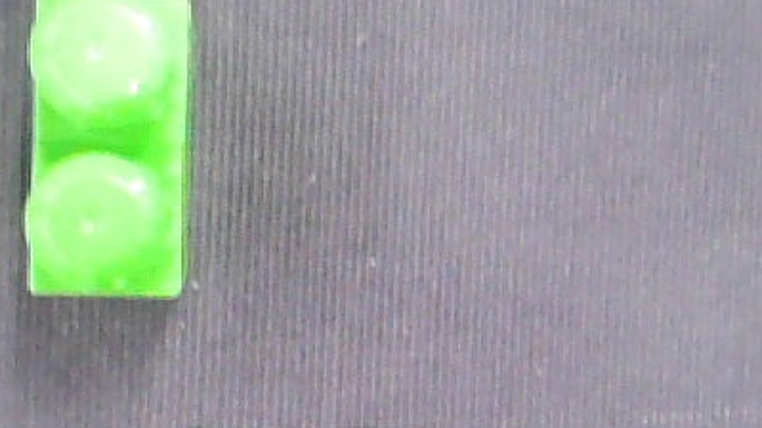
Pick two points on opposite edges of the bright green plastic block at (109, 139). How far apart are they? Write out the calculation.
Real size ≈ 3.1 cm
Opposite edges: (35, 138), (188, 142)
Size in the image = √((188 − 35)² + (142 − 138)²) = 153 px
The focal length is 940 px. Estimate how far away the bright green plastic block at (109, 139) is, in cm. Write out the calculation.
Distance from the camera = focal length × real size / size in the image = 940 × 3.1 / 153 = 19.0 cm
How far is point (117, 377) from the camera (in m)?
0.23
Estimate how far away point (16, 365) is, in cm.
22.9
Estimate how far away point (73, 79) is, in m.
0.18
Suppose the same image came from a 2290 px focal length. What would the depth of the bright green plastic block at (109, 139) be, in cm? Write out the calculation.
Distance from the camera = focal length × real size / size in the image = 2290 × 3.1 / 153 = 46.4 cm
